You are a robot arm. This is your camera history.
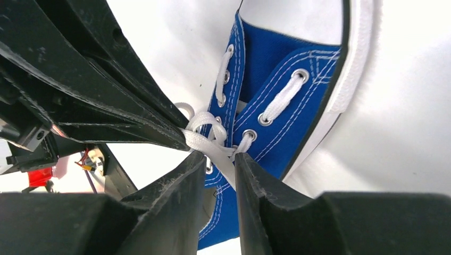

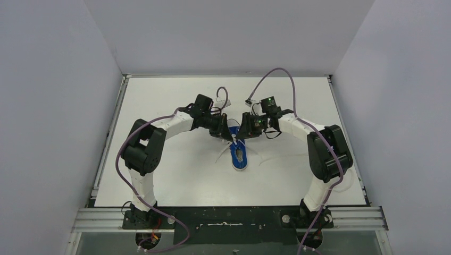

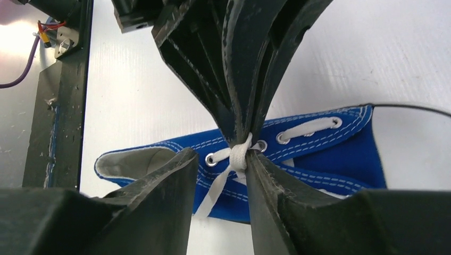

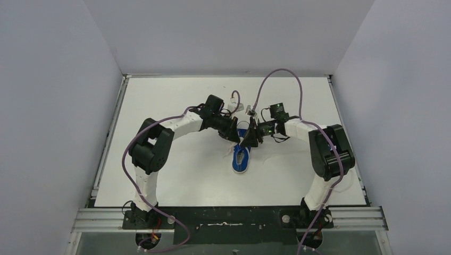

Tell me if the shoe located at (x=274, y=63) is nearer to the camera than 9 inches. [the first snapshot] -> Yes.
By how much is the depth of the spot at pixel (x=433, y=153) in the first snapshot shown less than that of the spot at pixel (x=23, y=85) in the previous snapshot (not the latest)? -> 13.0 inches.
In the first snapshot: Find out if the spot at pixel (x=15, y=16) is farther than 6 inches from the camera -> No.
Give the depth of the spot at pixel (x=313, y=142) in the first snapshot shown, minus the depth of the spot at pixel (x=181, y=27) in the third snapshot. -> 2.1 inches.
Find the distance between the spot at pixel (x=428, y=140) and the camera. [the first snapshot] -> 5.1 inches.
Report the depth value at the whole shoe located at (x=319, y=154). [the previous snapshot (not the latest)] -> 5.7 inches.
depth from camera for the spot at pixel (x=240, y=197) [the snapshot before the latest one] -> 6.7 inches.
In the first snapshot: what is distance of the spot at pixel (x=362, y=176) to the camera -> 6.2 inches.
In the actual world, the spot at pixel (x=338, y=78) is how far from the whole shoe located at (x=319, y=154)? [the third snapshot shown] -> 3.3 inches.
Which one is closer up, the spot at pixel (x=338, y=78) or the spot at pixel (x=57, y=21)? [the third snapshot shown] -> The spot at pixel (x=338, y=78).
